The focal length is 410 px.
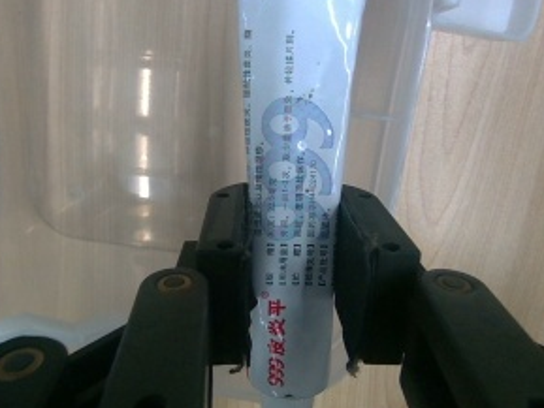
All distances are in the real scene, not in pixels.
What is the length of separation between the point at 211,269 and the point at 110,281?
0.655 ft

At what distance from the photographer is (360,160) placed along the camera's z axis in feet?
0.722

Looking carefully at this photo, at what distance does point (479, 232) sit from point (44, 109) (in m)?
0.250

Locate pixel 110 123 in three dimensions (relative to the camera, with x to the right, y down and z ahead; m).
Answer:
(-0.090, -0.045, 0.223)

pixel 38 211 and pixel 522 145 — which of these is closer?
pixel 522 145

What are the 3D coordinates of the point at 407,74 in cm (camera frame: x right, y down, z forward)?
(6.7, -6.5, 20.7)

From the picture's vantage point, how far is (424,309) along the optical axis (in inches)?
2.74

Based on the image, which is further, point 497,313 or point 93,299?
point 93,299

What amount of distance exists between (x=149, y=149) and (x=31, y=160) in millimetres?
73

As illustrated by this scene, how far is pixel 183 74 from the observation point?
0.213m

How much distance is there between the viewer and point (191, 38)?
0.681 ft

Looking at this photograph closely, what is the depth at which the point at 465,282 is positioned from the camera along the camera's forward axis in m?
0.074

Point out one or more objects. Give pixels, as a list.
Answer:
- white tube [296,123]

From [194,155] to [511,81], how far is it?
6.46 inches

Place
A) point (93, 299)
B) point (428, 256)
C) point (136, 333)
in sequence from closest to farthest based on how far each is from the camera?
point (136, 333) < point (428, 256) < point (93, 299)

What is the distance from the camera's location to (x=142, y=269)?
248 millimetres

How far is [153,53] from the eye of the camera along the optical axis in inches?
8.31

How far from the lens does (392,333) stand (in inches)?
3.12
